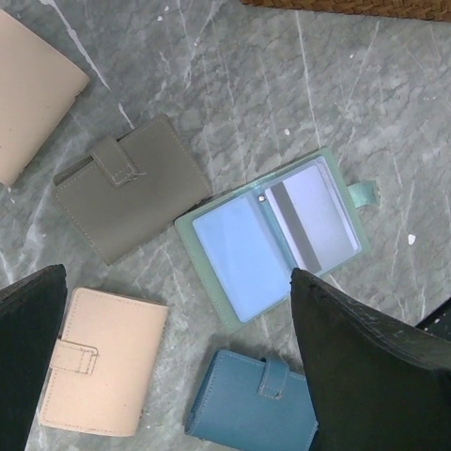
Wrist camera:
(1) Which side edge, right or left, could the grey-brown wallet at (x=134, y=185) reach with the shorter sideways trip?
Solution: left
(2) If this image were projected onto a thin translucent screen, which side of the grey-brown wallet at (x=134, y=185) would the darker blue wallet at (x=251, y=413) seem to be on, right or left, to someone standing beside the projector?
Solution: right
